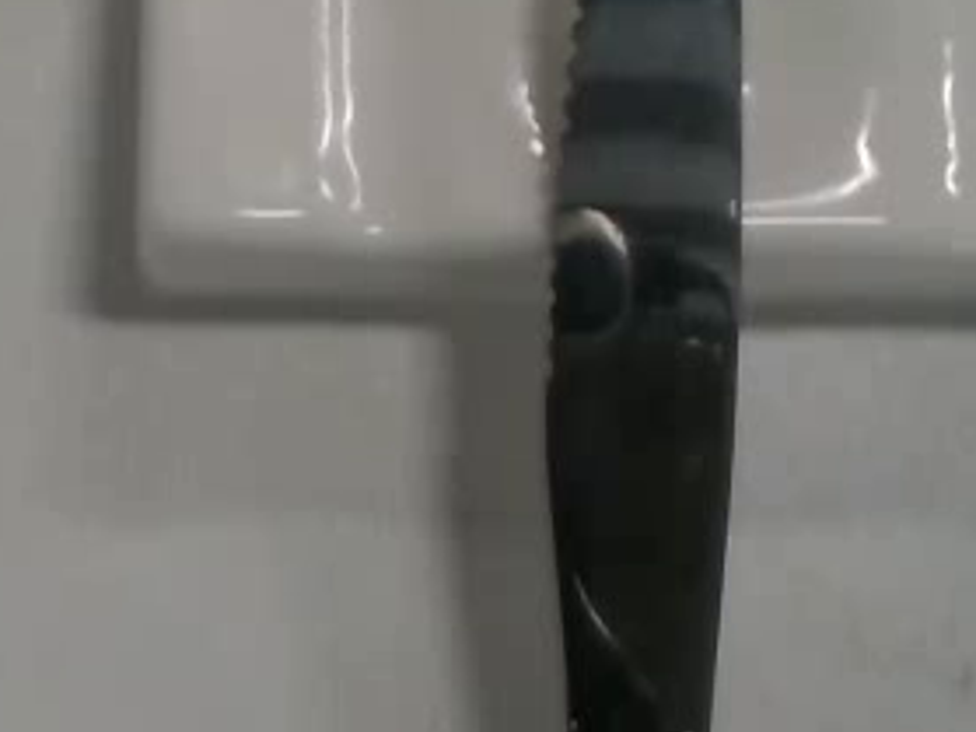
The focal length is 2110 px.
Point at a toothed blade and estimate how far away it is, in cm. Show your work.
Pixel: (648, 429)
Opposite edges: (551, 480), (729, 486)
Apparent span = sqrt((729 - 551)^2 + (486 - 480)^2) = 178 px
Real span ≈ 1.7 cm
Distance from the camera = focal length * real span / apparent span = 2110 * 1.7 / 178 = 20.2 cm
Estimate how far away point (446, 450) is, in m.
0.214
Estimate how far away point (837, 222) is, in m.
0.199
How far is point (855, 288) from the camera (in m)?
0.206
